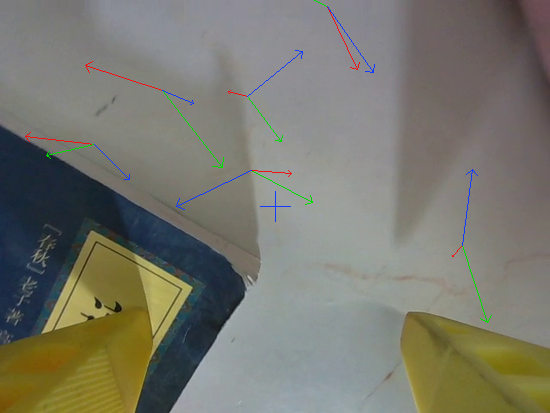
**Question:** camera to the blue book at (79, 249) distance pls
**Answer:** ~9.0 cm

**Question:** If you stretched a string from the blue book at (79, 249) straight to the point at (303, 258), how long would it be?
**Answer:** ~6.2 cm

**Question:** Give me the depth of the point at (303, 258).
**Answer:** ~9.7 cm

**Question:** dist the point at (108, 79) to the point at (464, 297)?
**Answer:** ~11.7 cm

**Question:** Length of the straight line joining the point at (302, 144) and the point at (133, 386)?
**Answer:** ~7.5 cm

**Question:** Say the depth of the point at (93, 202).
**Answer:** ~8.8 cm

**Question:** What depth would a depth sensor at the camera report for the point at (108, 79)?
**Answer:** ~8.5 cm

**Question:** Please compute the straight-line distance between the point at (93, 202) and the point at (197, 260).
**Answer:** ~3.1 cm

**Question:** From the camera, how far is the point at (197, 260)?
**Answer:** ~9.2 cm

